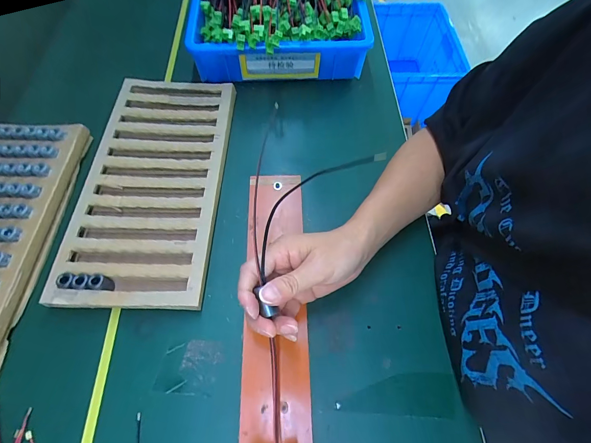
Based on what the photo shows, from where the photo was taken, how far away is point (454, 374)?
0.34 meters

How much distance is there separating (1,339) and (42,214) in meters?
0.14

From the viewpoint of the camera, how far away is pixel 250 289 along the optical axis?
0.949 feet

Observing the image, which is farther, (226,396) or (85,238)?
(85,238)

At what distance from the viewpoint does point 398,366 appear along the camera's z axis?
352mm

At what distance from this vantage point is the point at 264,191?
1.470ft

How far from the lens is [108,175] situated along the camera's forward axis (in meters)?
0.43

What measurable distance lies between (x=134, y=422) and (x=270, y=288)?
20.7 centimetres

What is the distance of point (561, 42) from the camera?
0.25 m

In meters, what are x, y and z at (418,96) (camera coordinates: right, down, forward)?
(0.409, -0.417, 1.053)

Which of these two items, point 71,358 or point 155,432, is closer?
point 155,432

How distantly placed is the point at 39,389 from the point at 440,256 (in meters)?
0.48

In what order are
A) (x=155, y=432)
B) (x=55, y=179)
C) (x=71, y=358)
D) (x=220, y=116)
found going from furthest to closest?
(x=220, y=116) → (x=55, y=179) → (x=71, y=358) → (x=155, y=432)

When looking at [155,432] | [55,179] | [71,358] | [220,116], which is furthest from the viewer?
[220,116]

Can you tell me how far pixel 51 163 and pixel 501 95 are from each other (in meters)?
0.55

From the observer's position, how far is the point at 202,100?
1.671 ft

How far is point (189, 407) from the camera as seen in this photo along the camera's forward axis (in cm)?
33.0

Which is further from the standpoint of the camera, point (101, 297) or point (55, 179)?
point (55, 179)

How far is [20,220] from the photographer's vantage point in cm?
39.1

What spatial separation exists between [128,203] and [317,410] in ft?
1.12

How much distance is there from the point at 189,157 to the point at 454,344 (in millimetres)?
411

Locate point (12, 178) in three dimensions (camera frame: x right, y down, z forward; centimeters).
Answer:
(-37.4, -5.6, 41.8)

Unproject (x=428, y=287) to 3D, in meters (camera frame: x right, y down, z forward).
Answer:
(0.165, 0.081, 0.393)
